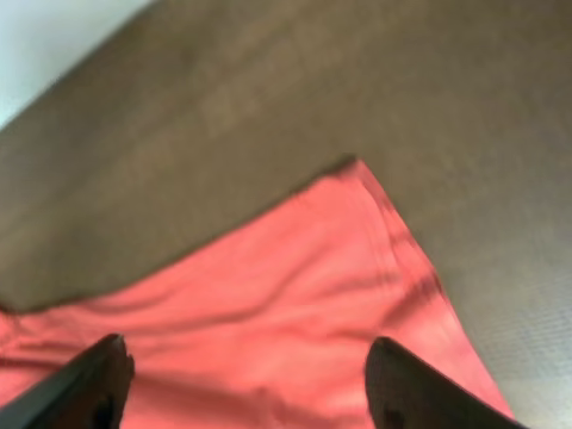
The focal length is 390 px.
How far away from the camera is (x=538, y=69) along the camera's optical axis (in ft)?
0.888

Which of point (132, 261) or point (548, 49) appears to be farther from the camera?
point (132, 261)

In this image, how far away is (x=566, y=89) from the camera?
0.267m

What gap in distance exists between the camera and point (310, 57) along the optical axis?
312mm

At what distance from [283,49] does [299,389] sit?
28.7cm

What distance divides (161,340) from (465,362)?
0.267 metres

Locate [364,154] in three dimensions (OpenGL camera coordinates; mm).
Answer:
(59, 47, -306)

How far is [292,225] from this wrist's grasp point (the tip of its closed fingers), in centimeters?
23.5

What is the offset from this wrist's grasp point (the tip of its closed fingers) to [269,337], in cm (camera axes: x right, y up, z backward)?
(-0.5, -7.4, -24.6)

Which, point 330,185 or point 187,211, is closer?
point 330,185

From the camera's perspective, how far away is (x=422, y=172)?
29.5 cm

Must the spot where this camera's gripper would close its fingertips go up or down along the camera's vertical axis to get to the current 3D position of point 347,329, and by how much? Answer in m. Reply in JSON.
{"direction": "down", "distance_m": 0.059}

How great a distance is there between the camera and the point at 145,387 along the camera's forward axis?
1.263ft

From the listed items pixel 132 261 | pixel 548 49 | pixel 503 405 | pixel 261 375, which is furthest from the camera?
pixel 132 261

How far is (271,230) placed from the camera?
333 mm

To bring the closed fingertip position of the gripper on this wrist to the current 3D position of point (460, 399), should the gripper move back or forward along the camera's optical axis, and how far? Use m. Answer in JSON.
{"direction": "back", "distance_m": 0.029}

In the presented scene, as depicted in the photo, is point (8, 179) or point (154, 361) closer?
point (154, 361)

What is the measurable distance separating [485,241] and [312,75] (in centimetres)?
17.8

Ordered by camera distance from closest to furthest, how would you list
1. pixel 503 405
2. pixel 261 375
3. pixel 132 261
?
pixel 503 405 → pixel 261 375 → pixel 132 261

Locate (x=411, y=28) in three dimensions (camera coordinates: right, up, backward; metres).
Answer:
(0.091, 0.136, -0.290)

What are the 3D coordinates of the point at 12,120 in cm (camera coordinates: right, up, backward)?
(-31.6, 10.8, -41.4)

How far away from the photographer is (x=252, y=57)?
326 millimetres

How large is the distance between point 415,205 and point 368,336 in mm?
109

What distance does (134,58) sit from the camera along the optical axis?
1.182 ft

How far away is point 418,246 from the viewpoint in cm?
30.0

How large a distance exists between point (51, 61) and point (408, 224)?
0.366m

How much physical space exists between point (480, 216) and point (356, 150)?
99mm
